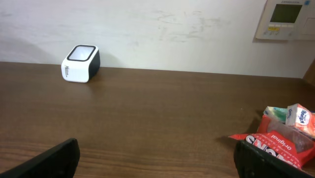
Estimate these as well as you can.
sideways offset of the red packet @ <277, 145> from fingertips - Right by 199 mm.
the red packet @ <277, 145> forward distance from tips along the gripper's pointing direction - 127 mm.
